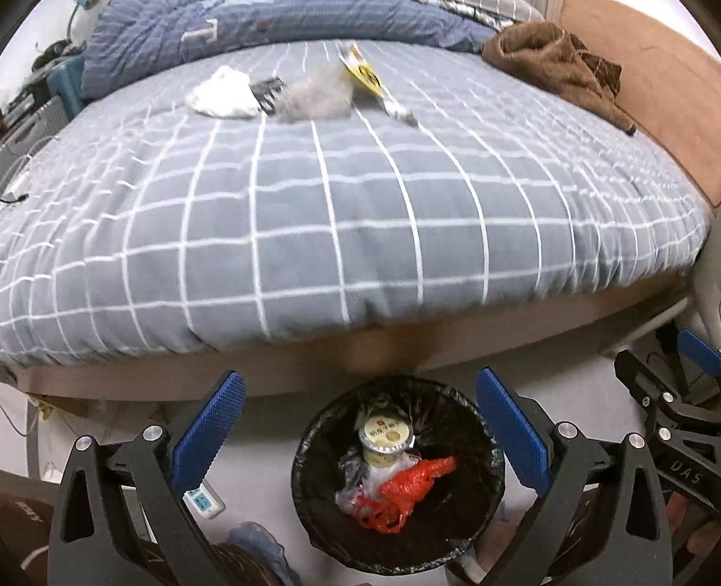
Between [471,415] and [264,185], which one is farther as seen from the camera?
[471,415]

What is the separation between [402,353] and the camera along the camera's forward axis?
301 millimetres

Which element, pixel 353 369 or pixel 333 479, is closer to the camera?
pixel 353 369

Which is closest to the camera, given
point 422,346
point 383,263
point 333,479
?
point 383,263

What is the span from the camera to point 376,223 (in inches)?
6.67

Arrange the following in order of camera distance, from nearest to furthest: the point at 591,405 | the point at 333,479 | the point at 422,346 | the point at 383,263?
the point at 383,263, the point at 422,346, the point at 333,479, the point at 591,405

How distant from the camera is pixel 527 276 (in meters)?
0.186

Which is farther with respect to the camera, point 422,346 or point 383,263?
point 422,346

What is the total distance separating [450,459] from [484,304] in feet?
1.125

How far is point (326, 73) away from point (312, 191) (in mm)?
186

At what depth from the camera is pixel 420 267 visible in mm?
172

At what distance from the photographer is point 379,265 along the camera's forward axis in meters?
0.169

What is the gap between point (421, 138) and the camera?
8.40 inches

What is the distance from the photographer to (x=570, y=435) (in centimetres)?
6.0

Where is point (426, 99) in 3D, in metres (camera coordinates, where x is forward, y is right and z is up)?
(0.289, 0.081, 0.236)

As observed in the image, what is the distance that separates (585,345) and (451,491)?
2.101 ft

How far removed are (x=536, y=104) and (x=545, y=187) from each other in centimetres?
36.0

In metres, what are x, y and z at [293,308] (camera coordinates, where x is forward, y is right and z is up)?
(0.162, -0.039, -0.009)

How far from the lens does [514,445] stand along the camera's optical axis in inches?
2.91

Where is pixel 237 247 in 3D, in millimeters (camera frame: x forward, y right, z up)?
(159, -73, 27)

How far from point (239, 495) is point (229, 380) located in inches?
22.76

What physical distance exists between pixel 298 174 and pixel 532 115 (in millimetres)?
391

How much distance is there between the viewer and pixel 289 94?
0.222 metres
